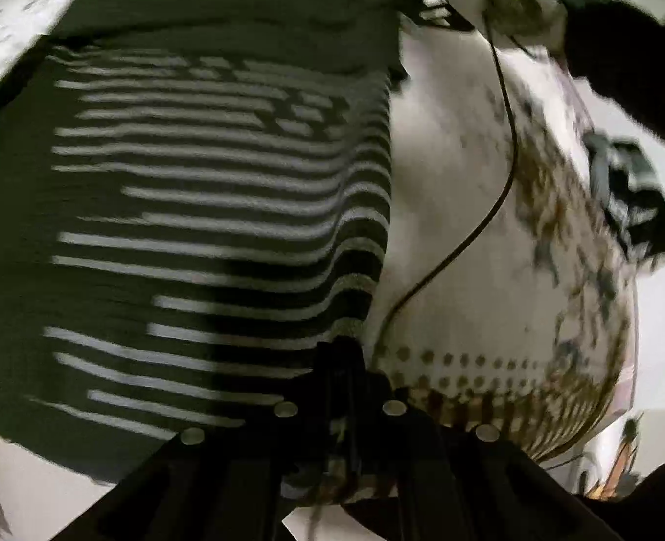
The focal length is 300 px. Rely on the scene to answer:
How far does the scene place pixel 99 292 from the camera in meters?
0.137

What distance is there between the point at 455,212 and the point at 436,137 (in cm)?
9.0

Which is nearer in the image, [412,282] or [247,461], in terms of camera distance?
[247,461]

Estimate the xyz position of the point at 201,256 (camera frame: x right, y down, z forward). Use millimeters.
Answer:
(-76, -8, 164)

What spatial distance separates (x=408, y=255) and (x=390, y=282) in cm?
3.1

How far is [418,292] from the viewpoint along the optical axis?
24.8cm

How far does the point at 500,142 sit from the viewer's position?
1.115 feet

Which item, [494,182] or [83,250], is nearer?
[83,250]

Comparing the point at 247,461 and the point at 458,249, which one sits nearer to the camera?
the point at 247,461

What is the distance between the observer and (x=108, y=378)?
0.128 metres

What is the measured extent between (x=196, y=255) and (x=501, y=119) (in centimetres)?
44.1

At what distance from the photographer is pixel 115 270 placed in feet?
0.470

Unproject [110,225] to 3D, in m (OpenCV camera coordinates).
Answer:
(-0.137, -0.027, 0.147)

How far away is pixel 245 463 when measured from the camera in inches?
2.18

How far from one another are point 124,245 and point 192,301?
0.183ft

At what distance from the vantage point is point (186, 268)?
15.9 centimetres

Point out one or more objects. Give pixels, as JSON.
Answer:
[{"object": "thin black cable", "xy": [515, 144]}]

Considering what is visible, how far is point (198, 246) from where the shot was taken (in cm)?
16.4
